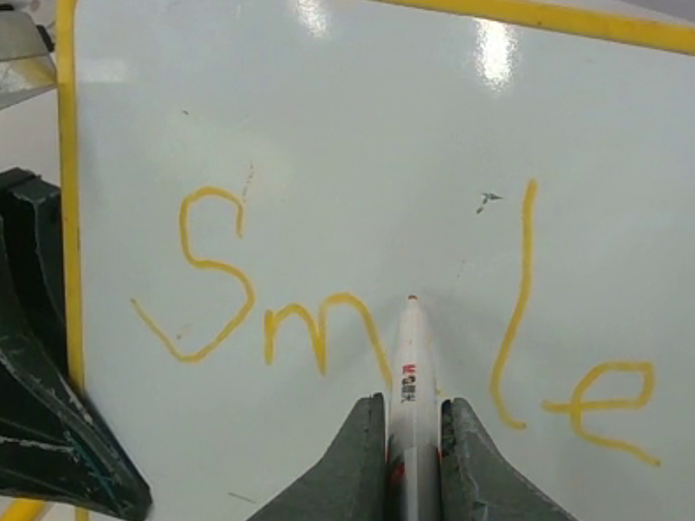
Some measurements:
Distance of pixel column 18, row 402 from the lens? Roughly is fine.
That's 27 cm.
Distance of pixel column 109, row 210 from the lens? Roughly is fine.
That's 26 cm.
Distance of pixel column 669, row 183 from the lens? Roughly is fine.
That's 19 cm.
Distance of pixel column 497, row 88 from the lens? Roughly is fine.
That's 20 cm.
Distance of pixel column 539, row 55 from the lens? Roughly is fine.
That's 20 cm.
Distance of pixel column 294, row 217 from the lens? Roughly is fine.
That's 23 cm.
